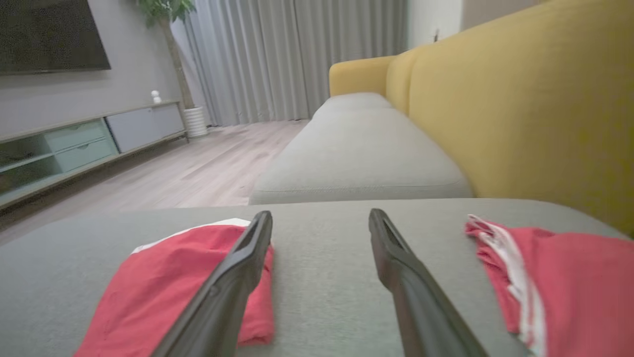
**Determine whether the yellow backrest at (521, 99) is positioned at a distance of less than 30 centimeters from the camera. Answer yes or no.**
No.

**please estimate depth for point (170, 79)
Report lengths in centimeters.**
About 298.5 centimeters.

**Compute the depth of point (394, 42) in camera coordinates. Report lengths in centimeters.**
About 311.6 centimeters.

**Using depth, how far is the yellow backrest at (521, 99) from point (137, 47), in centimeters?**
About 344.4 centimeters.

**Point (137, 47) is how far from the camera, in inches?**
About 99.8 inches.

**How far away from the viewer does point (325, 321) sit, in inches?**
About 8.5 inches.

